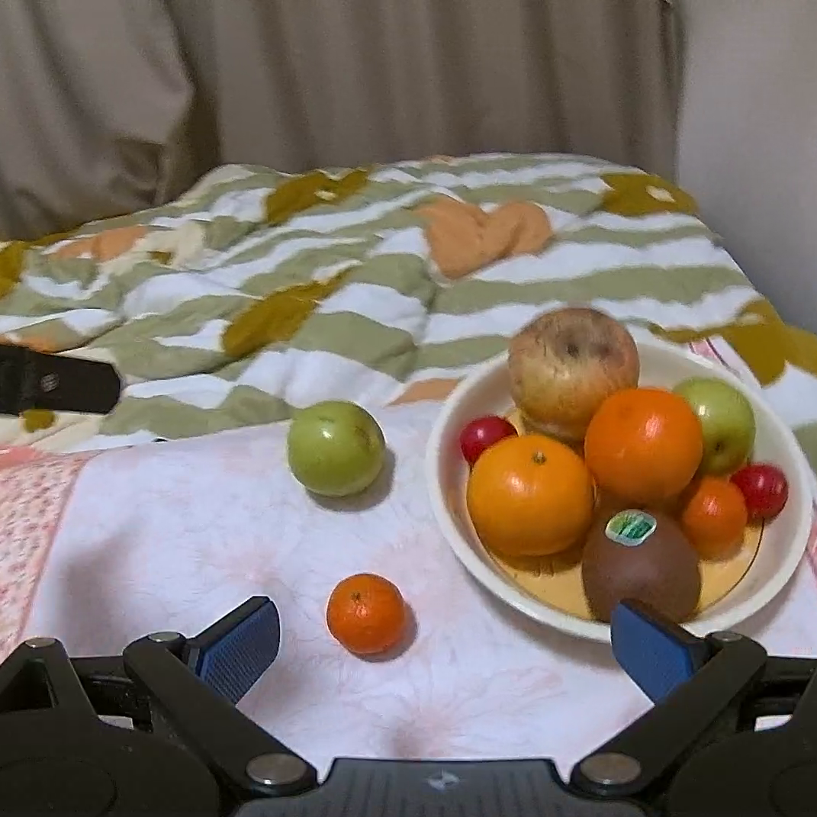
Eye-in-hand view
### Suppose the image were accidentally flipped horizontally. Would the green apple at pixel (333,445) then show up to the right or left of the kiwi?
right

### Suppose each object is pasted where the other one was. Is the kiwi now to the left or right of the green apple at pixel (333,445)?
left

